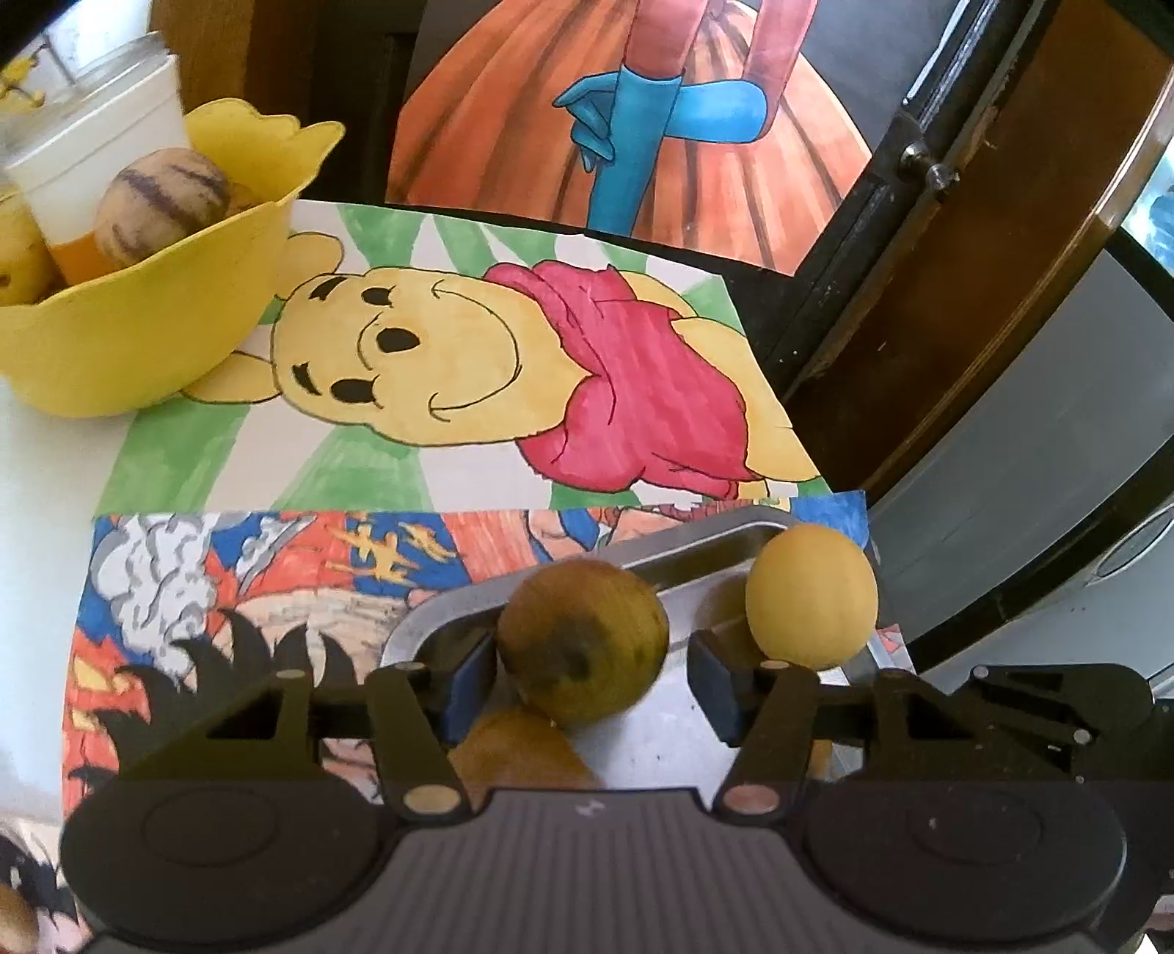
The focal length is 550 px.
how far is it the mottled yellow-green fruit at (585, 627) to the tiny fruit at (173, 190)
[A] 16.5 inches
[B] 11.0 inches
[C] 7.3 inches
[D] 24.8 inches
C

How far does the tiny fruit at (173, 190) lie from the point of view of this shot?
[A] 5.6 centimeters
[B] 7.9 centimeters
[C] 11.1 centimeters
C

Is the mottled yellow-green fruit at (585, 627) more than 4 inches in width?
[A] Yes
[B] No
B

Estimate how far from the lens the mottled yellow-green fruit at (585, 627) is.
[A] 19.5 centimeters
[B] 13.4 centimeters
B

